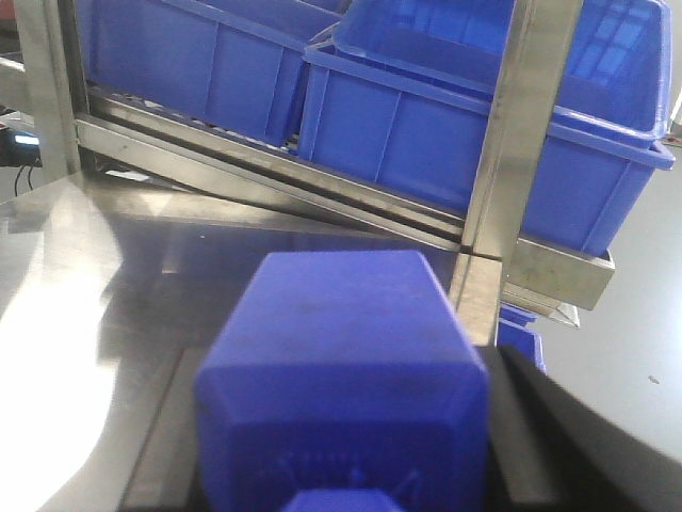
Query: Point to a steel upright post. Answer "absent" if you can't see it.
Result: (x=512, y=160)
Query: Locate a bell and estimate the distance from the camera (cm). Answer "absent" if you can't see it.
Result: absent
